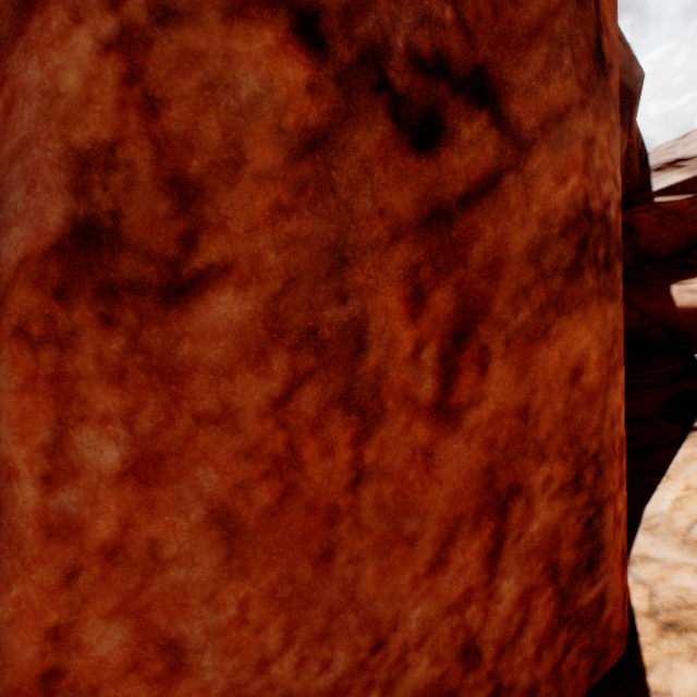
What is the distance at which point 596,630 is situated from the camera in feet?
7.86

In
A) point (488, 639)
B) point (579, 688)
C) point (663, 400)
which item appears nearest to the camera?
point (488, 639)

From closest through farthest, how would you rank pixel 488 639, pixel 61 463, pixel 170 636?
pixel 61 463 → pixel 170 636 → pixel 488 639

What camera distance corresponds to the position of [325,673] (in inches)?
68.3

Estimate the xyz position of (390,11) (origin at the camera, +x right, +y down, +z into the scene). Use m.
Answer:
(0.17, -1.40, 1.44)

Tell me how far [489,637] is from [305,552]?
138 centimetres

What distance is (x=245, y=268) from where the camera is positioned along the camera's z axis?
1.41 meters

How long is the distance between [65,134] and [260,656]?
7.80 feet

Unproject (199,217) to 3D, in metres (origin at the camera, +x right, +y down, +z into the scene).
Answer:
(-0.57, -0.51, 1.35)

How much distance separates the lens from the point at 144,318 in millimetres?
1364

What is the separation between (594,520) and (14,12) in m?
3.87

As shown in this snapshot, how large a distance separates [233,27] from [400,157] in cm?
79

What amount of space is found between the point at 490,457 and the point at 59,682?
2.26 meters

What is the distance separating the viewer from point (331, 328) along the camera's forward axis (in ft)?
5.09

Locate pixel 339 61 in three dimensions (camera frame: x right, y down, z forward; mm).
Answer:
(-37, -1162, 1411)

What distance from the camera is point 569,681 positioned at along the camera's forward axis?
238 centimetres

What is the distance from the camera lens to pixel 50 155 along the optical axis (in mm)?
1343

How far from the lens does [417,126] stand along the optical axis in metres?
1.54

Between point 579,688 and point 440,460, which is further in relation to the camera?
point 579,688

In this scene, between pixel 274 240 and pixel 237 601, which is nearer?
pixel 274 240

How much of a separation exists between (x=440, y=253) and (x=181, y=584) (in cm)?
190

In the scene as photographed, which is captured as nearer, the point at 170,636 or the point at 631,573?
the point at 170,636

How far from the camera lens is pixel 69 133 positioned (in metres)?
1.33
